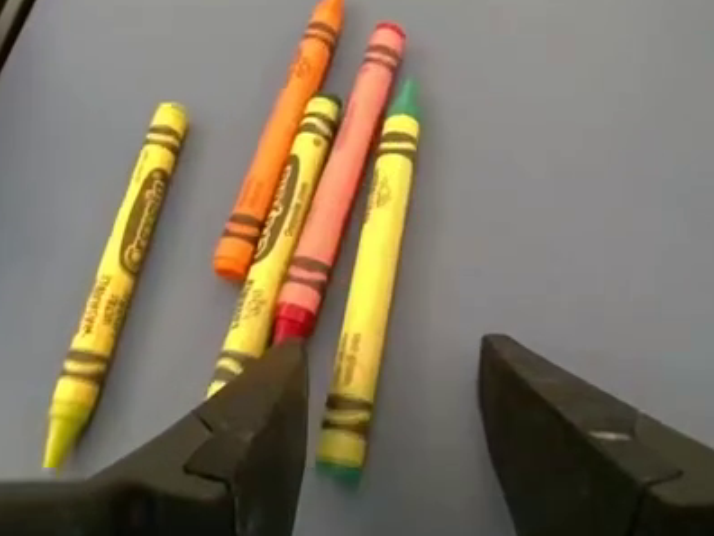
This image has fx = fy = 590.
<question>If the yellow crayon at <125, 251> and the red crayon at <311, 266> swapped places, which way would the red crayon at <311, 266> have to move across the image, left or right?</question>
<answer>left</answer>
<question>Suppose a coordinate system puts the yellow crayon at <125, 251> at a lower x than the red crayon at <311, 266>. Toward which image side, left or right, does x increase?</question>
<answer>right</answer>
